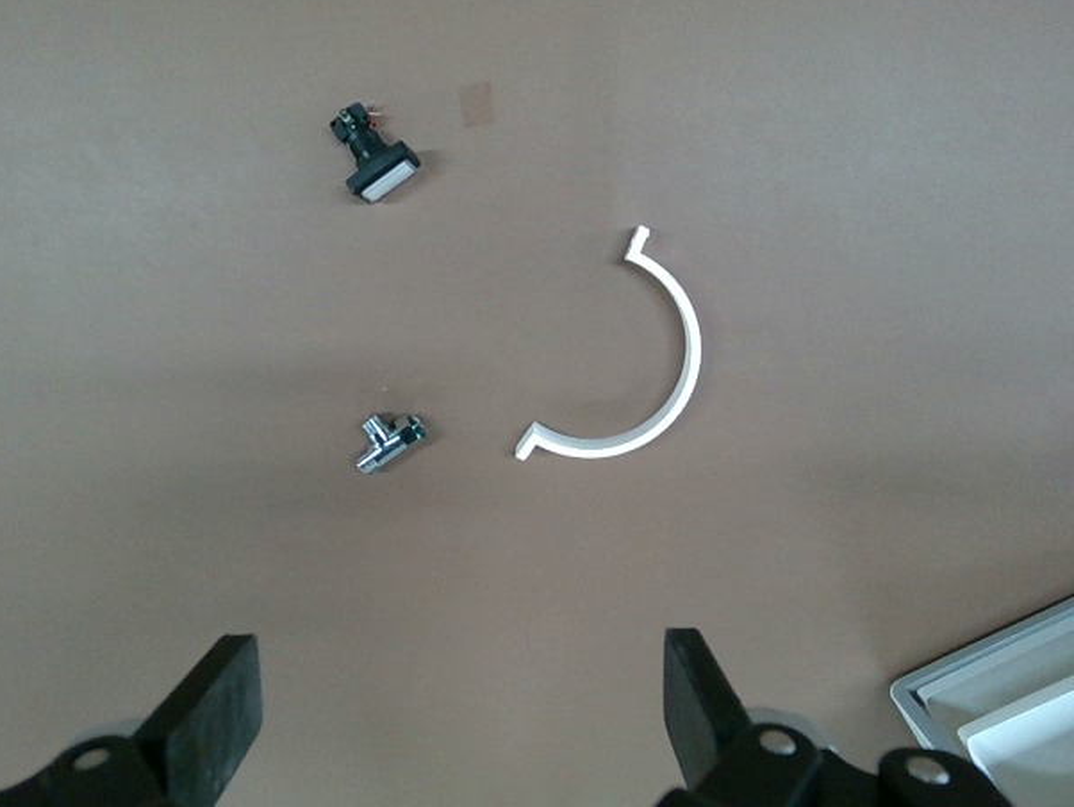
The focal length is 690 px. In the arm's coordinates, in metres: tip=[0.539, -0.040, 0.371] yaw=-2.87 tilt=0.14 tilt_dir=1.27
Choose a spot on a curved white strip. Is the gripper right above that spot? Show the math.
Curved white strip: pixel (541, 436)
Spot straight below the gripper: (532, 365)
Offset right in the picture ≈ 0.006 m
Offset up in the picture ≈ -0.053 m
Picture right, in the arm's axes = (cos(yaw), sin(yaw)) = (cos(-2.87), sin(-2.87)) = (-0.963, -0.268)
Picture up, in the arm's axes = (-sin(yaw), cos(yaw)) = (0.268, -0.963)
Move = offset right * picture right + offset up * picture up = 0.006 * (-0.963, -0.268) + (-0.053) * (0.268, -0.963) = (-0.020, 0.049) m
Target = tip + move = (0.539, -0.040) + (-0.020, 0.049) = (0.519, 0.009) m
Distance to move = sqrt((-0.020)^2 + 0.049^2) = 0.053 m
Lined up (within 0.02 m)? 0.053 >= 0.02, so no
